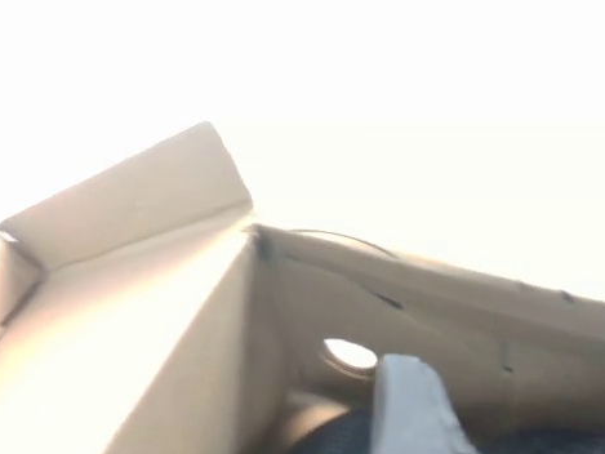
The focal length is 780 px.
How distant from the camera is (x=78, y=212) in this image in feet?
1.25

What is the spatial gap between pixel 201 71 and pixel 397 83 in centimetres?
15.3

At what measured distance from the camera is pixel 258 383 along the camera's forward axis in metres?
0.34

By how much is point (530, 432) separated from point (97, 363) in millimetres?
170

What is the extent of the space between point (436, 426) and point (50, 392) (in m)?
0.25

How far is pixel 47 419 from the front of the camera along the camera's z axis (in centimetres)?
28.9

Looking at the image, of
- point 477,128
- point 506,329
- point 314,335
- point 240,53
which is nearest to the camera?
point 506,329

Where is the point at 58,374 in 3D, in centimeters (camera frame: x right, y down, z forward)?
(-10.0, 6.1, 31.6)

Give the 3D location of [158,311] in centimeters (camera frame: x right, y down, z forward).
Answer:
(-5.5, 3.2, 29.4)

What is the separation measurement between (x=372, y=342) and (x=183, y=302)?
85mm

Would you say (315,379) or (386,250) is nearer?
(386,250)

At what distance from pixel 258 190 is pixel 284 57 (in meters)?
0.30

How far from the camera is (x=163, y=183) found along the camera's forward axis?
1.100 ft

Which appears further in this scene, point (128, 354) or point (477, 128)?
point (477, 128)

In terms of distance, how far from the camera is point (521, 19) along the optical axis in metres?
0.58

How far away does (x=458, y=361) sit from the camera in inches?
12.12

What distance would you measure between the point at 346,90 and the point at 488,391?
30.0cm

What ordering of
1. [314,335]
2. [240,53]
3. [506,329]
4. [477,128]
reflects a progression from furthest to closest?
[240,53], [477,128], [314,335], [506,329]

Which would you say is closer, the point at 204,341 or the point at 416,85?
the point at 204,341

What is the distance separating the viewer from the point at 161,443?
0.28 meters

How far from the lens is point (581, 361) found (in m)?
0.28

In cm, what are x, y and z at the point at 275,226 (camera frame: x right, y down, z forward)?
(-1.0, 0.0, 29.5)

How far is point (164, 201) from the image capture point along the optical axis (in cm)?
34.2
